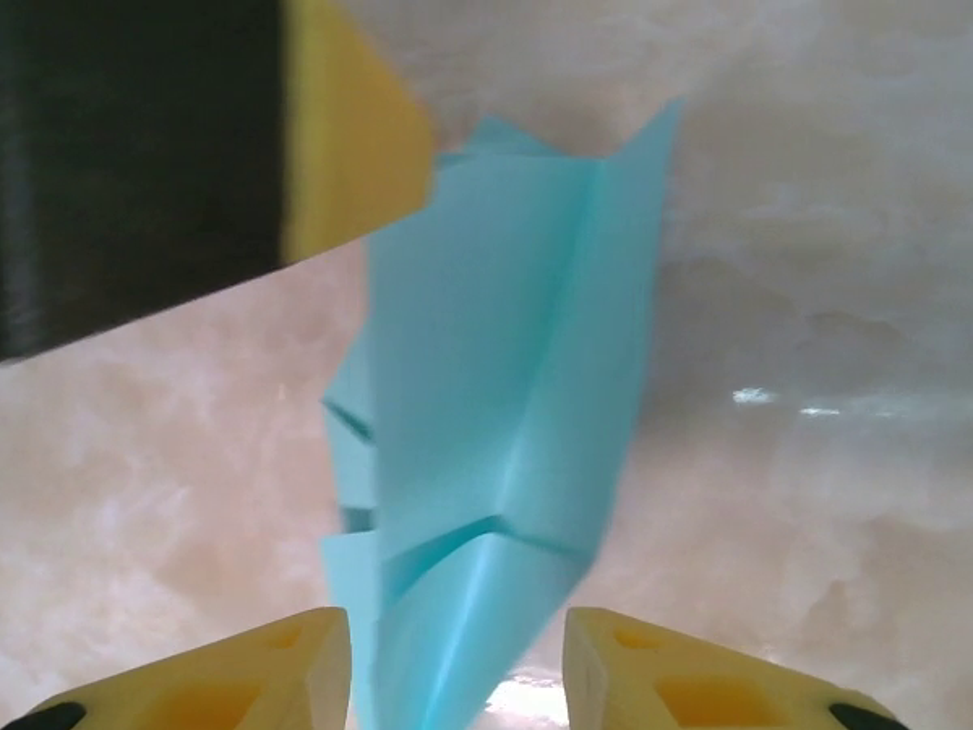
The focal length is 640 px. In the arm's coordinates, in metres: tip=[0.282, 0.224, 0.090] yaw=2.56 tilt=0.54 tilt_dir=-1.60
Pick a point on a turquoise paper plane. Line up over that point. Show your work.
Turquoise paper plane: pixel (480, 401)
Where the gripper would land: (551, 527)
Error right in the image ≈ -0.019 m
Error up in the image ≈ 0.034 m
Image right, in the arm's axes = (cos(yaw), sin(yaw)) = (cos(2.56), sin(2.56)) = (-0.836, 0.549)
Image up, in the arm's axes = (-sin(yaw), cos(yaw)) = (-0.549, -0.836)
Move = error right * image right + error up * image up = -0.019 * (-0.836, 0.549) + 0.034 * (-0.549, -0.836) = (-0.003, -0.039) m
Goal = tip + move = (0.282, 0.224) + (-0.003, -0.039) = (0.279, 0.185) m
Distance to move = sqrt((-0.003)^2 + (-0.039)^2) = 0.039 m
Lined up before moving (within 0.02 m)? 0.039 >= 0.02, so no
